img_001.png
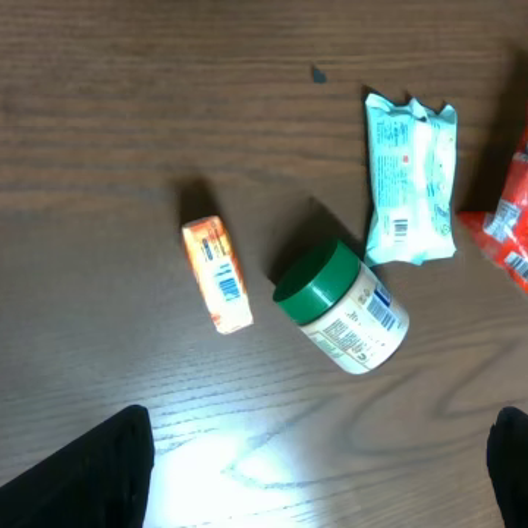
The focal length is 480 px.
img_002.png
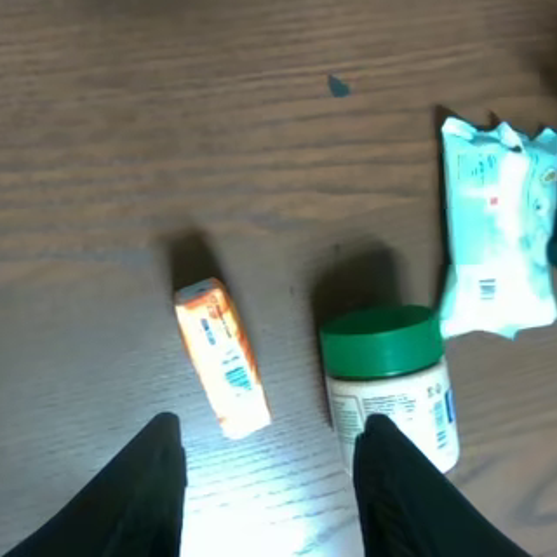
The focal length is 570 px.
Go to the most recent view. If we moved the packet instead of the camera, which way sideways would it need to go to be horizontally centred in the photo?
left
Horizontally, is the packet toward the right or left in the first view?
right
